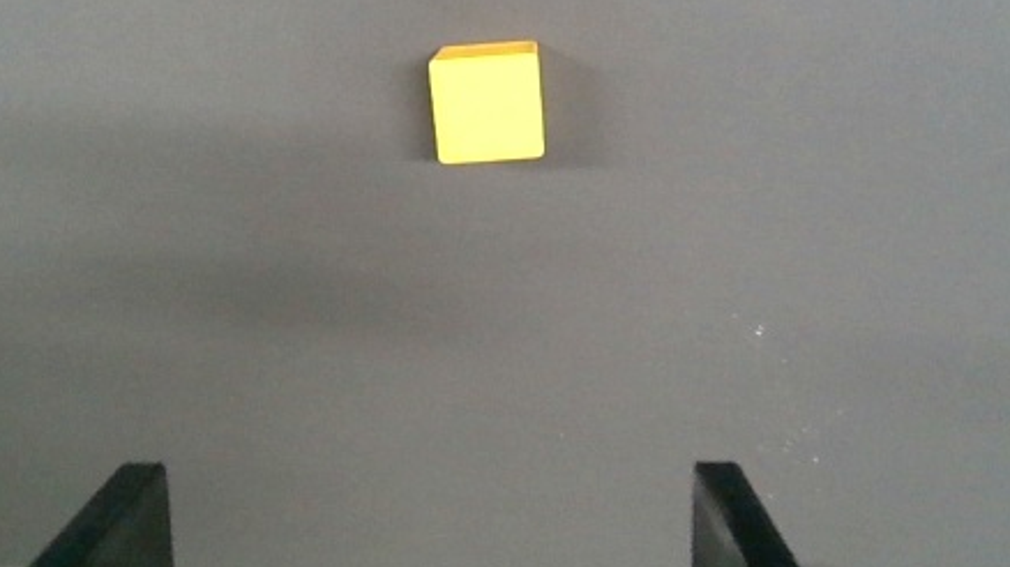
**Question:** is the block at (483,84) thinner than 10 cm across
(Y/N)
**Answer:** Y

